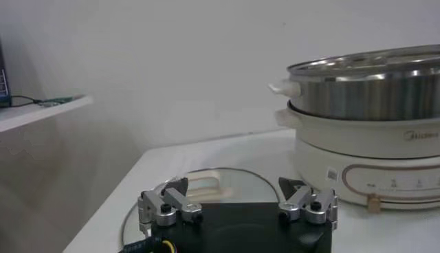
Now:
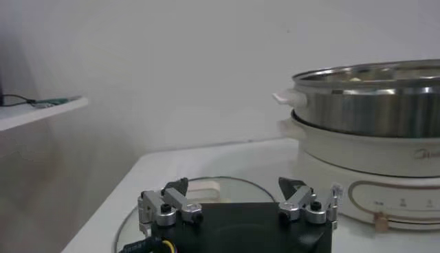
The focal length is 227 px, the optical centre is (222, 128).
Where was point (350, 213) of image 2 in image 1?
[344, 197]
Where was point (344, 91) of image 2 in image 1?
[336, 79]
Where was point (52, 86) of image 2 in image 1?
[56, 85]
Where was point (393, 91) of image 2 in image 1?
[382, 76]
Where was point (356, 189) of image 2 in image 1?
[349, 173]
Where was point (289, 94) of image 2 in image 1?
[283, 84]
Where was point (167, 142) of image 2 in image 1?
[169, 137]
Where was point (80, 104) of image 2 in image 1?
[84, 102]
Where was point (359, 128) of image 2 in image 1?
[351, 113]
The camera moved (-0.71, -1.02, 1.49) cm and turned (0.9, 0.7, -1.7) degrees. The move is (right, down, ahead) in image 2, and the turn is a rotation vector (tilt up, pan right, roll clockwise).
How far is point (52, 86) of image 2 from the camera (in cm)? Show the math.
Match in image 1: (56, 85)
Lens distortion: small
Corrected for the turn = (56, 85) rotated by (-0.9, -0.7, 1.7) degrees = (54, 83)
Parallax in y = 83 - 86 = -3 px, too small to triangulate
Depth: about 69.9 cm
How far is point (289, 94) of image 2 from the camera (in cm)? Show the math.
Match in image 1: (283, 84)
Lens distortion: small
Corrected for the turn = (283, 84) rotated by (-0.9, -0.7, 1.7) degrees = (281, 90)
Parallax in x = 281 - 289 = -8 px, too small to triangulate
Depth: about 38.5 cm
